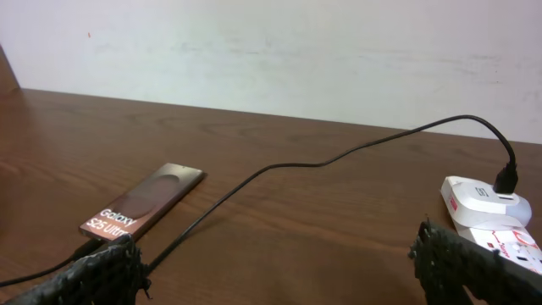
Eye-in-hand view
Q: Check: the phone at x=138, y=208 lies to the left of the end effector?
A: Yes.
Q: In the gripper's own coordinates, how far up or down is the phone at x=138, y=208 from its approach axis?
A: Down: 14 centimetres.
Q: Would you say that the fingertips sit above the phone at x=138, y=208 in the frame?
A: No.
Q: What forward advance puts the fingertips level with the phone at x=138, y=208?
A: 22 centimetres.
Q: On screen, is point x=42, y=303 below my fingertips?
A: Yes.
